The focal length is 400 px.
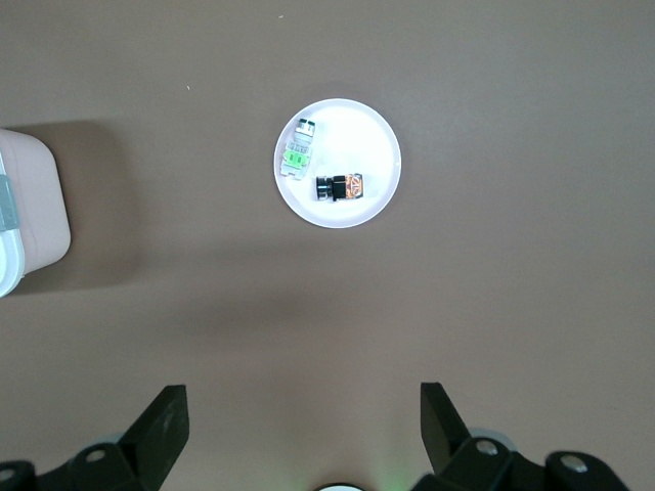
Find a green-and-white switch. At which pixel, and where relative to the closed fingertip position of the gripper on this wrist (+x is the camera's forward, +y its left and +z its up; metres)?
[299,154], offset (0.396, 0.032, 0.190)

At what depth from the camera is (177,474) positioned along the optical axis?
27.09 inches

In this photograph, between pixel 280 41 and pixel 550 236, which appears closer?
pixel 280 41

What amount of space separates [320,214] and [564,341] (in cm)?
43.7

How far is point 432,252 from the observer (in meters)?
0.608

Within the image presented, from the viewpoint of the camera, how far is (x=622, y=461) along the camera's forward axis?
0.660 meters

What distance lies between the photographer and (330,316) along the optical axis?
63.0 cm

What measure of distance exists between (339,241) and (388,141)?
16.5 centimetres

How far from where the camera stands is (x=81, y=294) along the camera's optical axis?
63.6 cm

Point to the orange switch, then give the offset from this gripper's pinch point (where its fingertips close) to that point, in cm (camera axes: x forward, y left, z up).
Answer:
(342, 186), offset (41.1, -2.9, 14.7)

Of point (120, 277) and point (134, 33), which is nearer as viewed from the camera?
point (134, 33)

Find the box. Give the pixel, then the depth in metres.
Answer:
(26, 205), 0.508 metres

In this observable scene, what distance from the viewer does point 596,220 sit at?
23.30 inches

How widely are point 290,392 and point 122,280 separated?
12.85 inches

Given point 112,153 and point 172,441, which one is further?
point 112,153

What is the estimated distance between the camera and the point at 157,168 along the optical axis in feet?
1.963

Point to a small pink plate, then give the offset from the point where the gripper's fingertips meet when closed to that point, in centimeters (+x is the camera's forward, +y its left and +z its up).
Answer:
[359,128], offset (41.2, -5.5, 23.3)

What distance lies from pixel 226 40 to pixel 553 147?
0.499m

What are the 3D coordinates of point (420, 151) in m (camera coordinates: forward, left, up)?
(0.583, -0.133, 0.141)

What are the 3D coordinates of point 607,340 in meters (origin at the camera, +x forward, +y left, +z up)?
(0.624, -0.442, -0.148)

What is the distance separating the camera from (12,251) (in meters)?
0.472
